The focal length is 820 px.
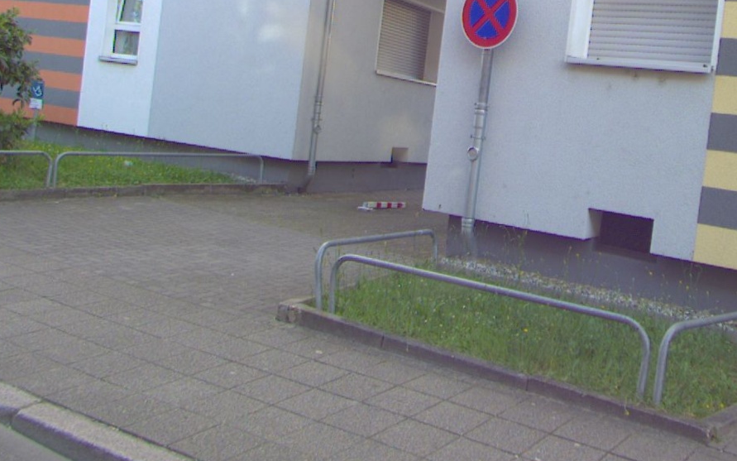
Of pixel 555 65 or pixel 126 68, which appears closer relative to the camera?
pixel 555 65

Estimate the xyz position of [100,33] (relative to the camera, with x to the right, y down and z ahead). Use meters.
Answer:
(-4.41, -3.19, 14.23)

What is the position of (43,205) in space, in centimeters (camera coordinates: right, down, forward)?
(-345, -29, 949)

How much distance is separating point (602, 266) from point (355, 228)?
12.6 feet

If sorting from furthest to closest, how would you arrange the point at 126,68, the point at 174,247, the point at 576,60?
the point at 126,68 > the point at 174,247 > the point at 576,60

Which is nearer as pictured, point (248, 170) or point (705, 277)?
point (705, 277)

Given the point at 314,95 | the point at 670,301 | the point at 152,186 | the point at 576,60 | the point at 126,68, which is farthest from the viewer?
the point at 126,68

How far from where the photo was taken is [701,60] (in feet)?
20.4

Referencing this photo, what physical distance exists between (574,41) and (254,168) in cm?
704

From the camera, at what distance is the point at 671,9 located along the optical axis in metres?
6.34

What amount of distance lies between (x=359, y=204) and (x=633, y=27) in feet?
21.0

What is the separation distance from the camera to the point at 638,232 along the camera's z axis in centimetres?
665

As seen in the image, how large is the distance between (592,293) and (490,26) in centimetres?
236

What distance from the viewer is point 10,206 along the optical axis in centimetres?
930

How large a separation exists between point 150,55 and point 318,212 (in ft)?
15.3

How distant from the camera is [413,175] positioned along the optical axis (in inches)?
604

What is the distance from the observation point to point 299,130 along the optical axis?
39.8 ft

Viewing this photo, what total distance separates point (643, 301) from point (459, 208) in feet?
6.16

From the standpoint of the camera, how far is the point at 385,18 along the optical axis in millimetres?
13941

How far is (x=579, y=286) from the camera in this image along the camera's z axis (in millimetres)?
6824

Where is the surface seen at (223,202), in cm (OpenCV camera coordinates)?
(-182, -37, 1101)

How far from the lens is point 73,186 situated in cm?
1018

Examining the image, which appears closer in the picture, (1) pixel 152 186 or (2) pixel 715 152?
(2) pixel 715 152
